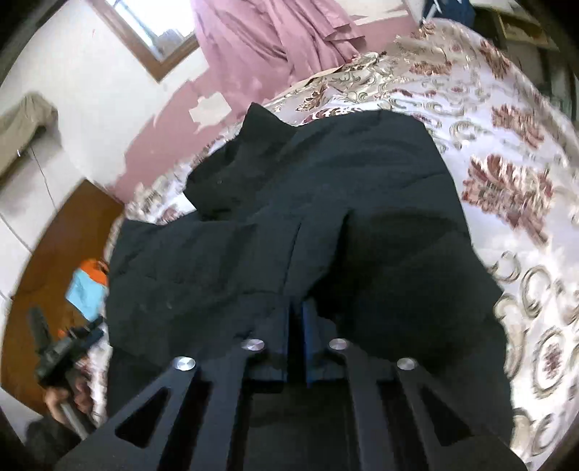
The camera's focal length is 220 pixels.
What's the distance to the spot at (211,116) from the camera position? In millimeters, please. The camera is 918 millimeters from the spot at (211,116).
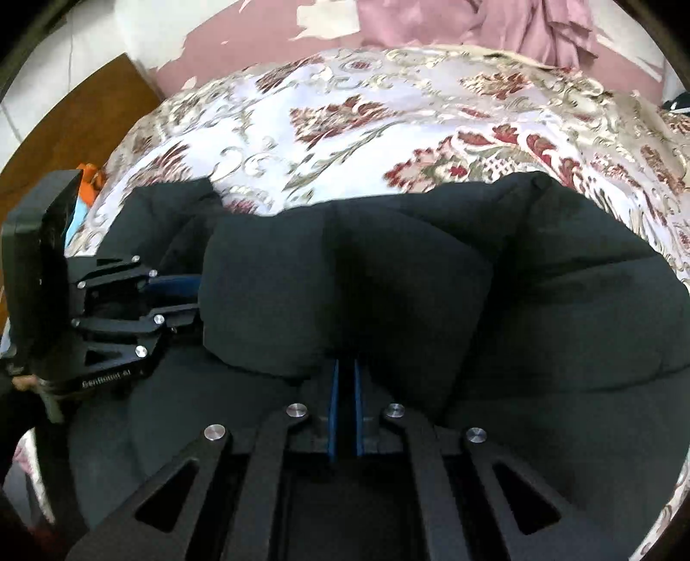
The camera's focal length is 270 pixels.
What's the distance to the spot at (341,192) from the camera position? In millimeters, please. The camera is 193 millimeters from the spot at (341,192).
